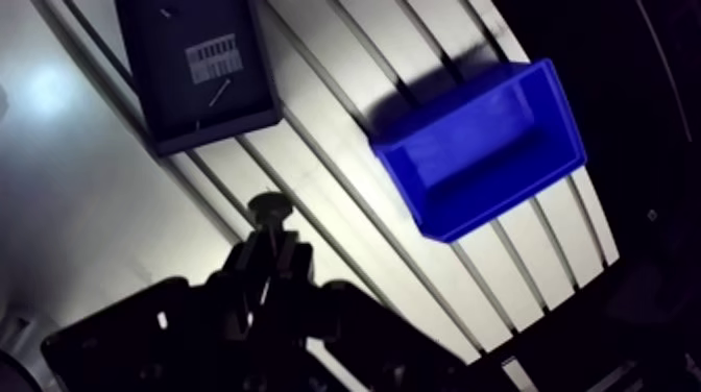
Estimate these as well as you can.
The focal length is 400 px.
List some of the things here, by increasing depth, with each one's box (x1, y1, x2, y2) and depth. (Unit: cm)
black plastic tray: [116, 0, 282, 155]; 34.3 cm
blue plastic bin: [371, 59, 586, 243]; 38.3 cm

